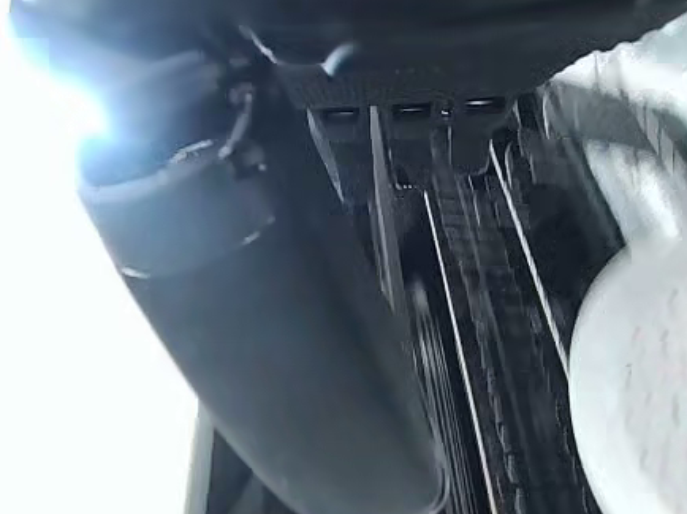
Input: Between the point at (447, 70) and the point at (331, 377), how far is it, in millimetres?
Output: Best guess: 47mm.
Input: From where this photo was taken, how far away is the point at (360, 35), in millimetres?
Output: Looks like 53mm.
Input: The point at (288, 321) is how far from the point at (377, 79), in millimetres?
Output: Just about 37mm.
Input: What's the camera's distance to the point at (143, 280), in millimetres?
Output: Looks like 62mm.
